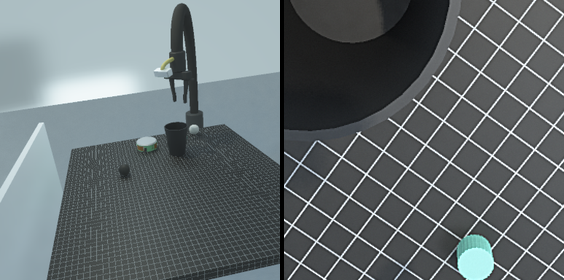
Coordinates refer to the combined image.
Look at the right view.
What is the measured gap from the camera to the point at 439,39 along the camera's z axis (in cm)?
18.0

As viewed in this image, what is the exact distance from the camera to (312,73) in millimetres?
238

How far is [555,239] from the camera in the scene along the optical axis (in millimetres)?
313

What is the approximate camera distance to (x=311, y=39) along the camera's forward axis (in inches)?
10.81
